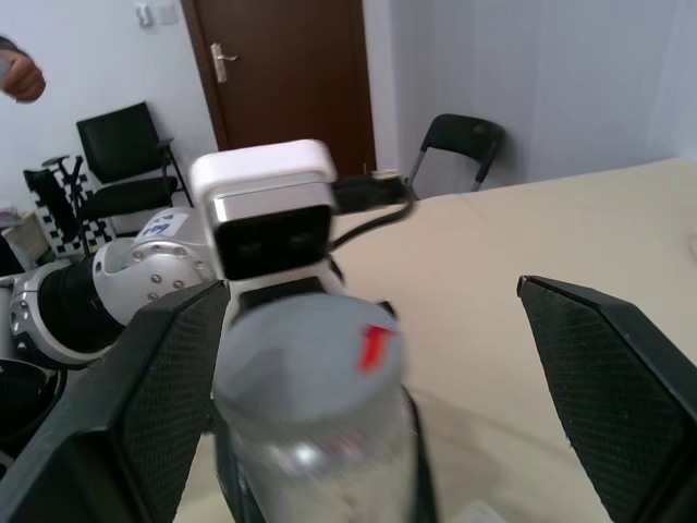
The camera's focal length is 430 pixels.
<question>How far is it from the spot at pixel x=99, y=281 over to the lid at pixel x=309, y=349? Roughly is fine.</question>
<answer>Best guess: 18 cm.</answer>
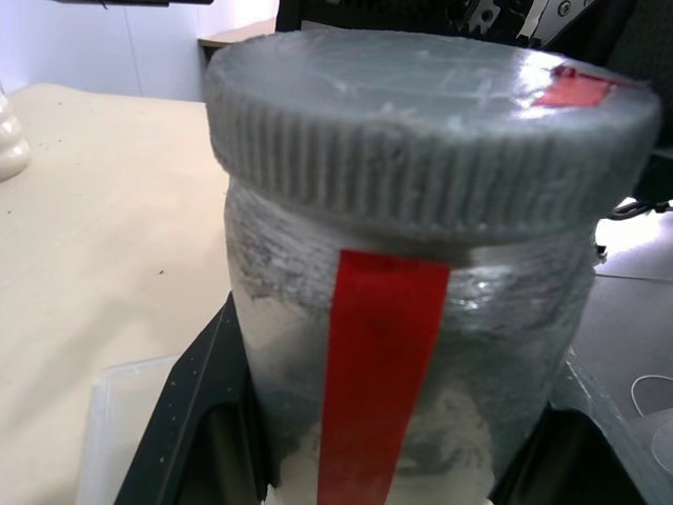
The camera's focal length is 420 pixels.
<question>How far is it from the spot at pixel x=217, y=317 over to the spot at pixel x=87, y=338? Roughly is fine.</question>
<answer>Best guess: 24 cm.</answer>
